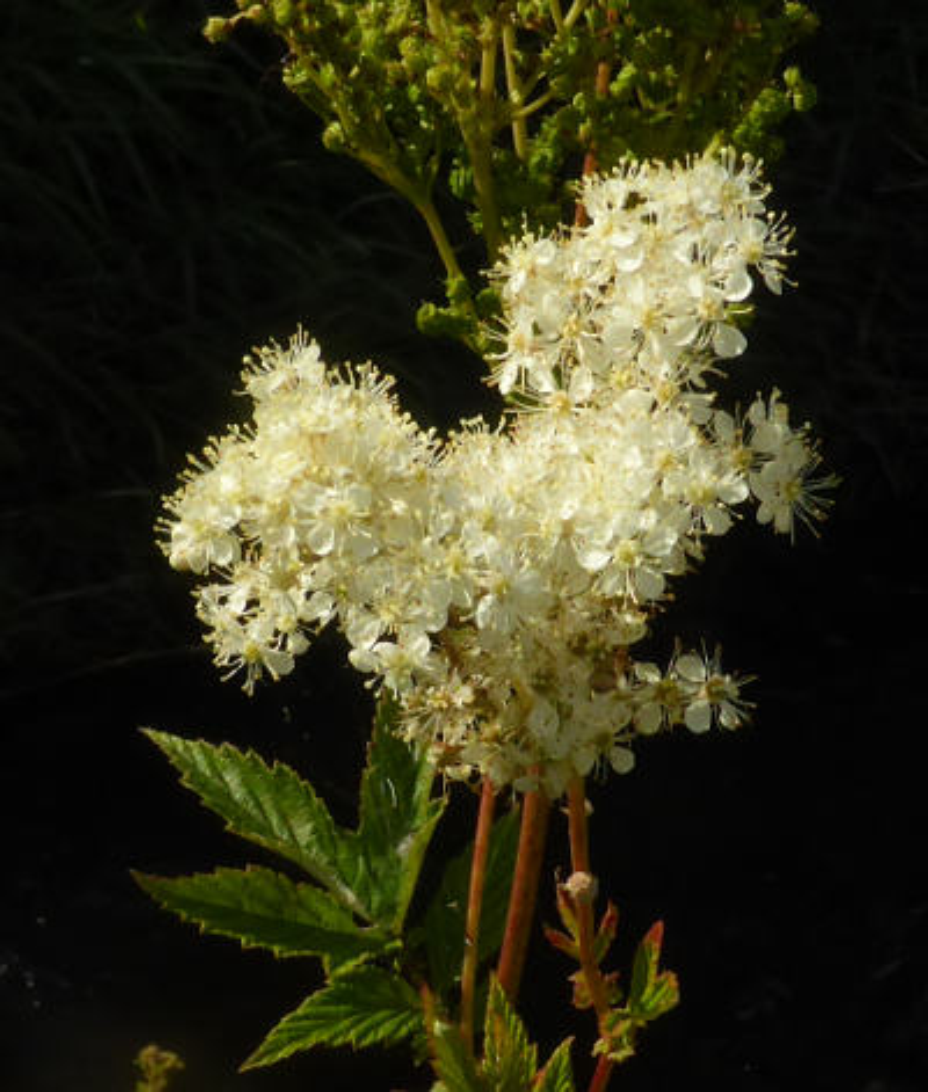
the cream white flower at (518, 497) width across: 7.2 cm
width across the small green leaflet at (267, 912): 0.9 cm
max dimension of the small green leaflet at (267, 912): 3.1 cm
